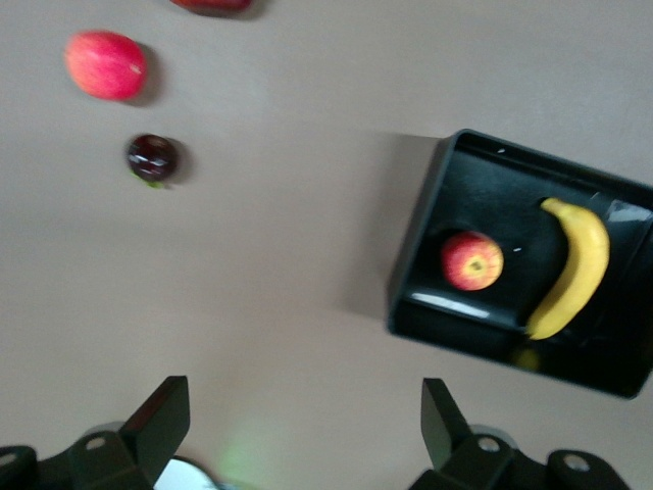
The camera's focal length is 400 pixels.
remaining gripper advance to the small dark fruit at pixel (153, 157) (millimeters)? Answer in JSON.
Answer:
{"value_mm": 314}
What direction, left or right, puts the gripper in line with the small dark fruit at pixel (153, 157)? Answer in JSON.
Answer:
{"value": "left"}
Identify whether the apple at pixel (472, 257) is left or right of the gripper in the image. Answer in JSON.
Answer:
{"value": "right"}
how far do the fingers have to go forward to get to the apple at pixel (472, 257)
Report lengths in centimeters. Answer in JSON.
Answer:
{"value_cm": 30.6}
